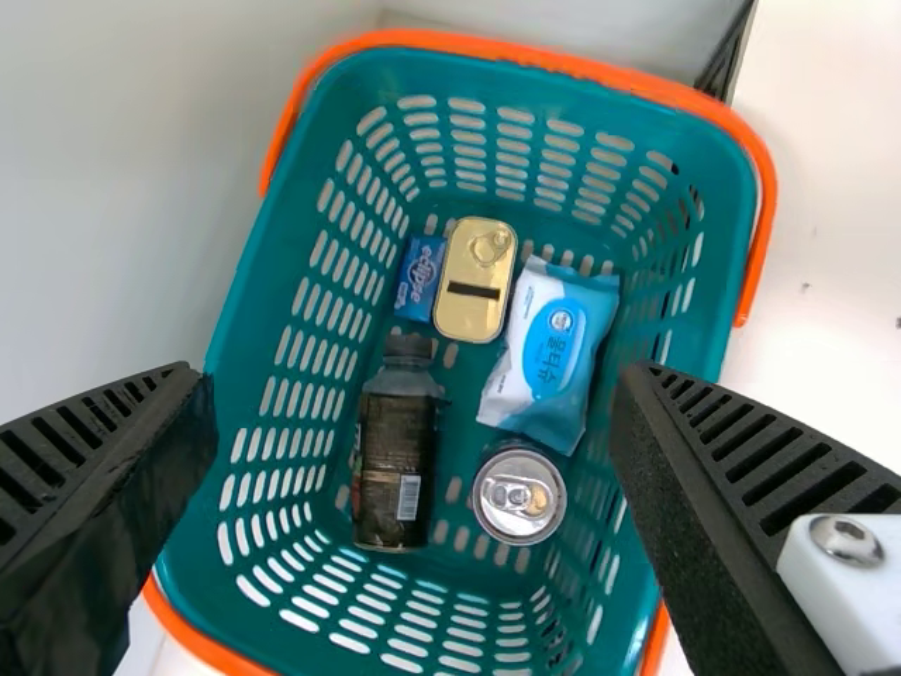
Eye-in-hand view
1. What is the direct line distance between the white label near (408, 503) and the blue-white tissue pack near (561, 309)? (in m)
around 0.188 m
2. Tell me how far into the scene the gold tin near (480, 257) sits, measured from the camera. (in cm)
around 44.7 cm
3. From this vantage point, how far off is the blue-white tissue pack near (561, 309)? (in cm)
around 43.1 cm
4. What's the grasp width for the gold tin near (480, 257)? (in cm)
around 5.6 cm
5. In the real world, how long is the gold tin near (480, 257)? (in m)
around 0.101 m
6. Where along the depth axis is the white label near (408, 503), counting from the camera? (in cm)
around 40.7 cm
